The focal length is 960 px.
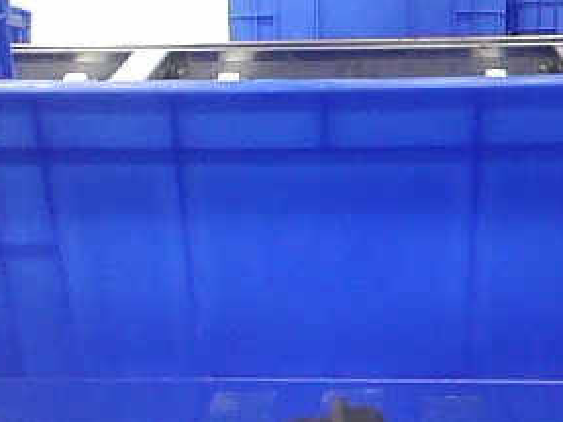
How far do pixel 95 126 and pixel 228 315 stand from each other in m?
0.112

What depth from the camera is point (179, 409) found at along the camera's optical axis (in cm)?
46.9

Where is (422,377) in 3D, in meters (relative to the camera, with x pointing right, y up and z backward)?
(0.071, -0.084, -0.477)

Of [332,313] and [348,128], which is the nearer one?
[348,128]

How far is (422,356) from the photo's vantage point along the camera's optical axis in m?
0.472

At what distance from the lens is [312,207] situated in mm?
446

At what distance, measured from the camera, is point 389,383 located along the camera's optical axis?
476mm

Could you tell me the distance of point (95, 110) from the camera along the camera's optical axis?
0.439 meters

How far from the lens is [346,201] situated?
1.451 ft

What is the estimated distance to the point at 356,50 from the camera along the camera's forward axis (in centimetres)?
103.6

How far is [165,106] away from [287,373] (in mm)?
149

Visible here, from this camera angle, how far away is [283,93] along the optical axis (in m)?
0.426

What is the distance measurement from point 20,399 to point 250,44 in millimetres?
658

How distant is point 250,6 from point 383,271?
3.164 feet

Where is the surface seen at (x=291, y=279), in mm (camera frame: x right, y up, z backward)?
(5, -33, -462)

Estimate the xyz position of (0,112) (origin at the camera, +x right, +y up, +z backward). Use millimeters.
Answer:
(-127, 44, -444)

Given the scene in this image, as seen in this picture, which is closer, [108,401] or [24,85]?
[24,85]

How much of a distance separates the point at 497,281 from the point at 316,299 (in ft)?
0.285

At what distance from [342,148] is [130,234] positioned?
11.1 centimetres

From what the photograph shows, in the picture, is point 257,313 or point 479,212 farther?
point 257,313

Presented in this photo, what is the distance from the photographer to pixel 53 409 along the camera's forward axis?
1.558 feet
